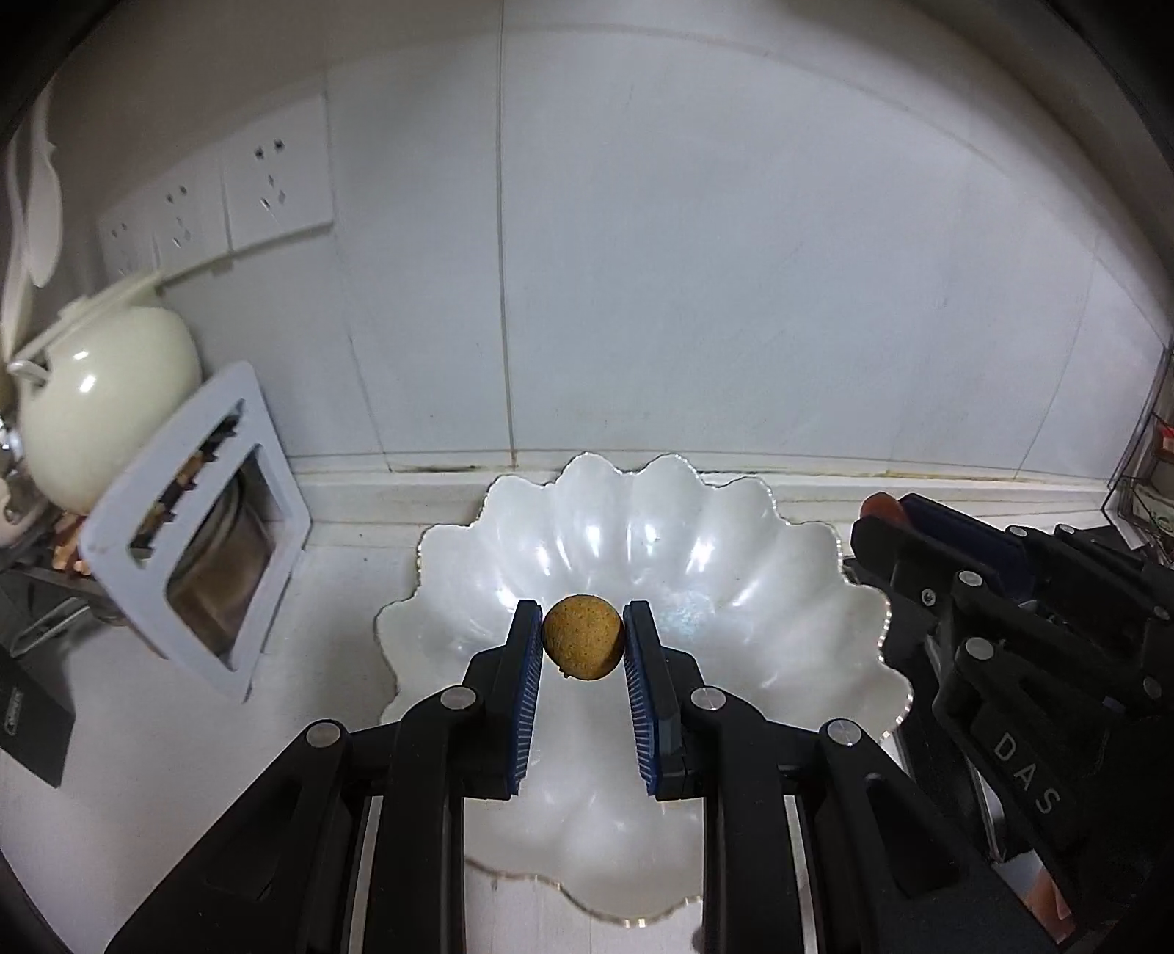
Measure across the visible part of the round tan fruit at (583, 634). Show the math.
True size ≈ 2.3 cm
Edges: (583, 594), (583, 680)
Apparent size = 680 − 594 = 86 px
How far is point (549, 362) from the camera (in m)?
0.291
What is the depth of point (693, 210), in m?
0.223
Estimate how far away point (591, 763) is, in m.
0.216
